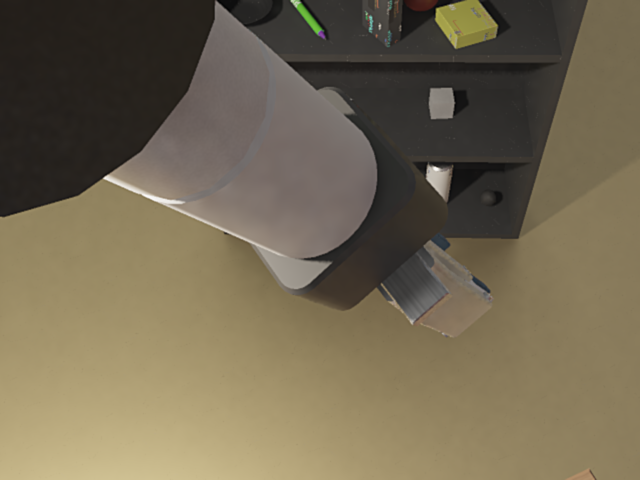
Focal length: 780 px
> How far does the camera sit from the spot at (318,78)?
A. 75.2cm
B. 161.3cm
B.
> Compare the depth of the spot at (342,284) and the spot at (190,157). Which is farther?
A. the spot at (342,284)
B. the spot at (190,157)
A.
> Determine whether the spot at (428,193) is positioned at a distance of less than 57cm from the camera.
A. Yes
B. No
A.
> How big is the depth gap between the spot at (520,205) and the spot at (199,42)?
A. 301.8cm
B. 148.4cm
B.
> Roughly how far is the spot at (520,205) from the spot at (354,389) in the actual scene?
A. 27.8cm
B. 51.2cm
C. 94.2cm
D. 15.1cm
B.
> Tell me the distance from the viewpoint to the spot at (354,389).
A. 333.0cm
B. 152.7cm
B.
